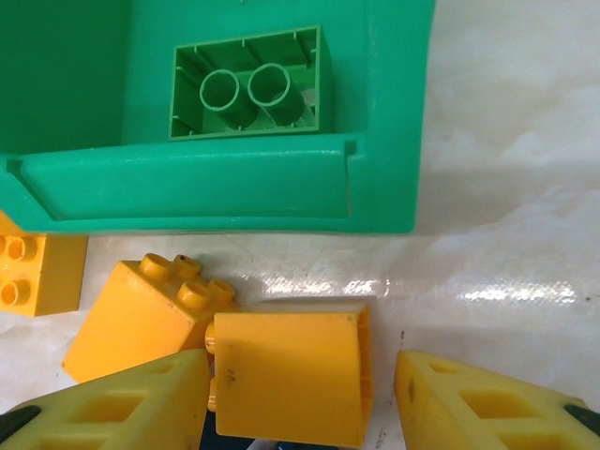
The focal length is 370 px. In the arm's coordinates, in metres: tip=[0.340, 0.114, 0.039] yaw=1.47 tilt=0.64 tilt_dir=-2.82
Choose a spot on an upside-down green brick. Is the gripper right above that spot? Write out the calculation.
Upside-down green brick: pixel (247, 85)
Where the gripper would land: (302, 368)
Error right in the picture ~ -0.017 m
Error up in the picture ~ 0.080 m
Picture right, in the arm's axes = (cos(yaw), sin(yaw)) = (cos(1.47), sin(1.47)) = (0.101, 0.995)
Picture up, in the arm's axes = (-sin(yaw), cos(yaw)) = (-0.995, 0.101)
Move = error right * picture right + error up * picture up = -0.017 * (0.101, 0.995) + 0.080 * (-0.995, 0.101) = (-0.081, -0.009) m
Goal = tip + move = (0.340, 0.114) + (-0.081, -0.009) = (0.259, 0.105) m
Length of the move = sqrt((-0.081)**2 + (-0.009)**2) = 0.081 m
Lined up (within 0.02 m)? 0.081 >= 0.02, so no
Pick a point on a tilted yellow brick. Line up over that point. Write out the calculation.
Tilted yellow brick: pixel (142, 319)
Where the gripper would land: (302, 368)
Error right in the picture ~ -0.046 m
Error up in the picture ~ 0.011 m
Picture right, in the arm's axes = (cos(yaw), sin(yaw)) = (cos(1.47), sin(1.47)) = (0.101, 0.995)
Picture up, in the arm's axes = (-sin(yaw), cos(yaw)) = (-0.995, 0.101)
Move = error right * picture right + error up * picture up = -0.046 * (0.101, 0.995) + 0.011 * (-0.995, 0.101) = (-0.016, -0.045) m
Goal = tip + move = (0.340, 0.114) + (-0.016, -0.045) = (0.324, 0.069) m
Length of the move = sqrt((-0.016)**2 + (-0.045)**2) = 0.048 m
Lined up before the move (within 0.02 m)? 0.048 >= 0.02, so no
